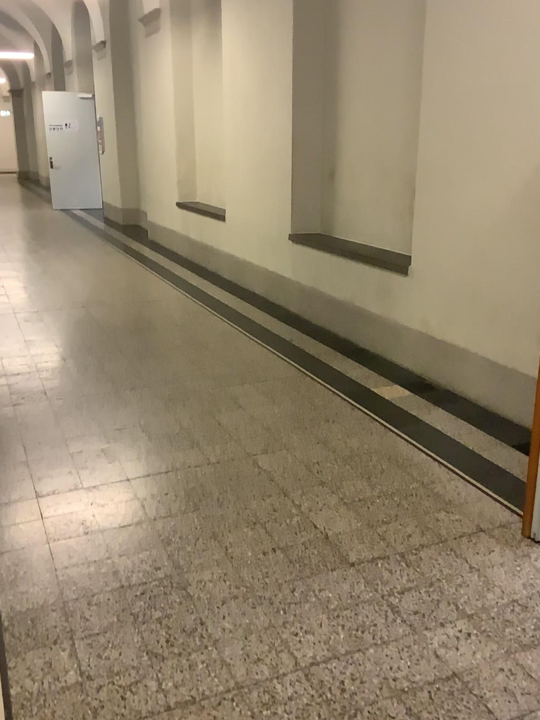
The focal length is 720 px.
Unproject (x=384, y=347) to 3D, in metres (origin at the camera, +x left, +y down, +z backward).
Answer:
(-0.79, -0.09, -5.00)

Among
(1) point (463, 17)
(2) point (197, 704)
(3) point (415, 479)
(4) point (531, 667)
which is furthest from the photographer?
(1) point (463, 17)

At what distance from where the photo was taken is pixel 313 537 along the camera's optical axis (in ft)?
9.28

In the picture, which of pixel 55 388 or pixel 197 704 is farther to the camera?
pixel 55 388

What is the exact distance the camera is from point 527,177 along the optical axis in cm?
362

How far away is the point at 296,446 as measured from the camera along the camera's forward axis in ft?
12.0

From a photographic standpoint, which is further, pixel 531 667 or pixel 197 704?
pixel 531 667

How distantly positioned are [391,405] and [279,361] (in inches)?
41.0

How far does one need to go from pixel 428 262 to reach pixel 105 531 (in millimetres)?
2689

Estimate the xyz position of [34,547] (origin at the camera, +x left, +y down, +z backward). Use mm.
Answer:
(888, 708, -2739)

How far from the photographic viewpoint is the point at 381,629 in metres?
2.32

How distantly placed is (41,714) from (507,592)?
153 cm

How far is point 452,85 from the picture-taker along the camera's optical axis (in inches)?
160

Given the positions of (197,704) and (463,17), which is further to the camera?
(463,17)

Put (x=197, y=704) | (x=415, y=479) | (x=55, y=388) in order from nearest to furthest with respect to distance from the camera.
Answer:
(x=197, y=704), (x=415, y=479), (x=55, y=388)

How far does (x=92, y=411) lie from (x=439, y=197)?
2.40m

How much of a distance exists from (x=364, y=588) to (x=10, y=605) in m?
1.19

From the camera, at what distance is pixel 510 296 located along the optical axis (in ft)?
12.8

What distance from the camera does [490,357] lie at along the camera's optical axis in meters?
4.13

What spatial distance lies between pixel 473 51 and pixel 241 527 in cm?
281

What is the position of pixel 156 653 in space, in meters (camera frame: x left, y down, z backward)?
(0.34, 0.89, -2.21)

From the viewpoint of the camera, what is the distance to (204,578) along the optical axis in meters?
2.57

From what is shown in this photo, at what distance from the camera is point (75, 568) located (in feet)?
8.60
